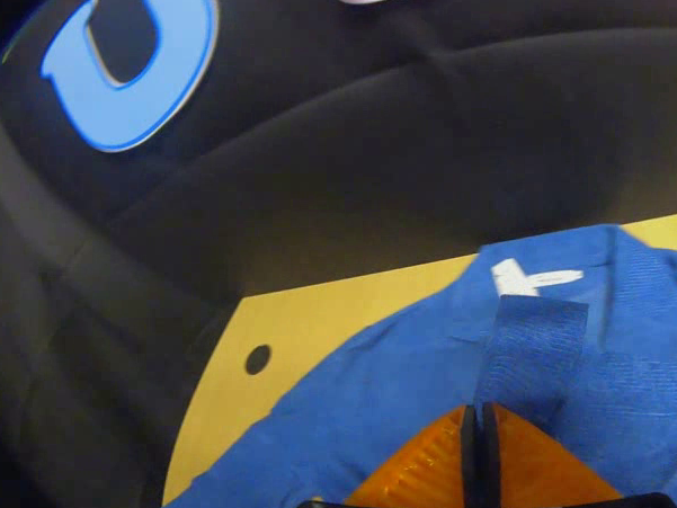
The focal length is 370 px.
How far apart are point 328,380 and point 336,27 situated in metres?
0.385

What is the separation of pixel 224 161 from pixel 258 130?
0.239 feet

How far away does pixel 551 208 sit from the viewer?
0.329 metres

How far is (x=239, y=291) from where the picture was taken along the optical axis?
684 mm

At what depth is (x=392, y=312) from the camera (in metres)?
0.428

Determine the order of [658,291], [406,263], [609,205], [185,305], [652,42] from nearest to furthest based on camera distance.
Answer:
[652,42]
[658,291]
[609,205]
[406,263]
[185,305]

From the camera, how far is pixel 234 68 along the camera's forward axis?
0.301 metres

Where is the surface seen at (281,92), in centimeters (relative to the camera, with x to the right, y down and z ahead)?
(-6.8, -16.9, 31.4)

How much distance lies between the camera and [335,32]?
9.86 inches

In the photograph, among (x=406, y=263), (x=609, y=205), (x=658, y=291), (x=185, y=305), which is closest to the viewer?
(x=658, y=291)

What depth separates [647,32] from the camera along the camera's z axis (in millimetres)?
144

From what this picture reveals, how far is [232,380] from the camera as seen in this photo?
0.500m

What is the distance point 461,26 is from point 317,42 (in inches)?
4.73

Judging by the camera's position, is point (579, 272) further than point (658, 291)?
Yes

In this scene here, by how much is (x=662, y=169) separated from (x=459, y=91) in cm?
21.7

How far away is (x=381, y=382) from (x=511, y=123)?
0.303 m

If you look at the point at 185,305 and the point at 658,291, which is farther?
the point at 185,305

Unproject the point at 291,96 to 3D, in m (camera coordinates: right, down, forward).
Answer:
(-0.057, -0.165, 0.315)

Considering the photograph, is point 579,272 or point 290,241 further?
point 290,241

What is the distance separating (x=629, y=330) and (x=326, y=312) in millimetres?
382

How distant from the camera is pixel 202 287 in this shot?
0.724m

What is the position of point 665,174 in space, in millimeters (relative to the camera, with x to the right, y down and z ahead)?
(303, -96, 233)

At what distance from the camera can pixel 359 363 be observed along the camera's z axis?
37.7 cm
